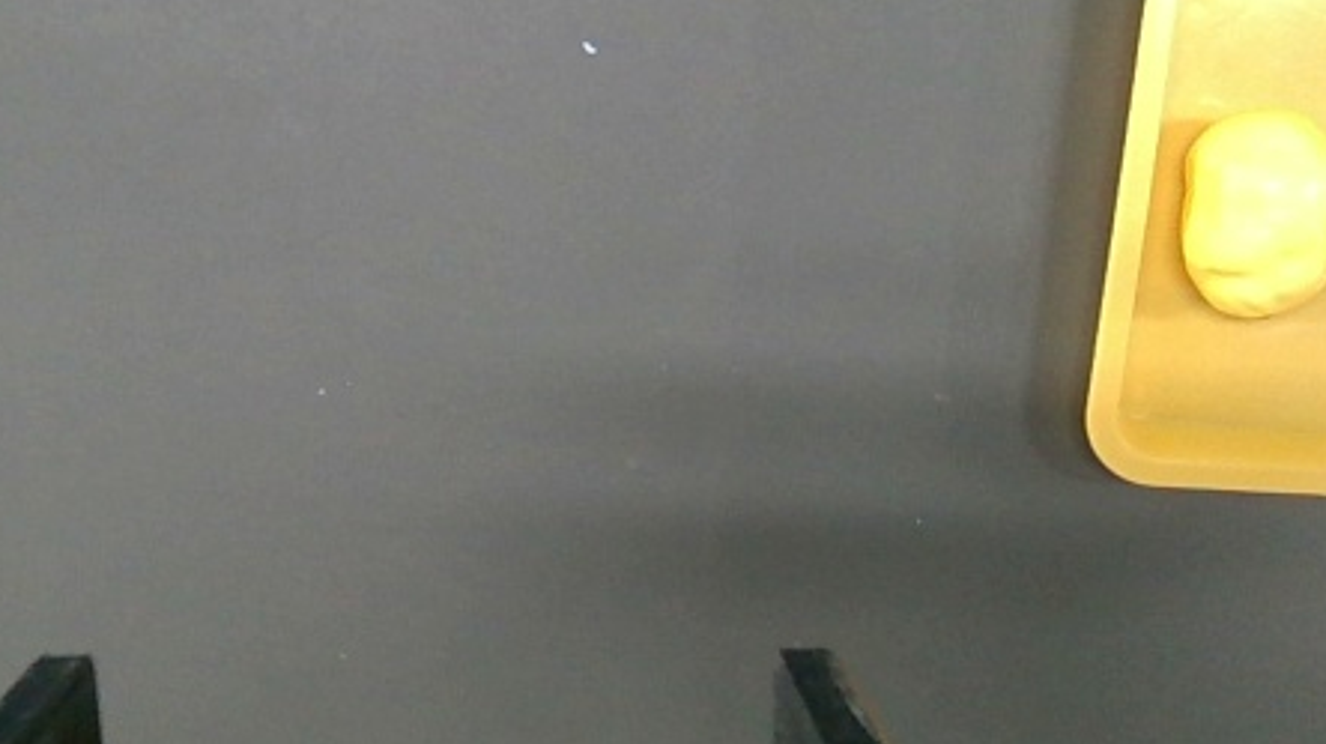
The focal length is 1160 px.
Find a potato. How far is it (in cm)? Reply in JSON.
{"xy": [1264, 213], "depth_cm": 49.7}
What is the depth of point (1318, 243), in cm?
49.8
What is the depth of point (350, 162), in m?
0.563
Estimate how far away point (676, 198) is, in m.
0.560
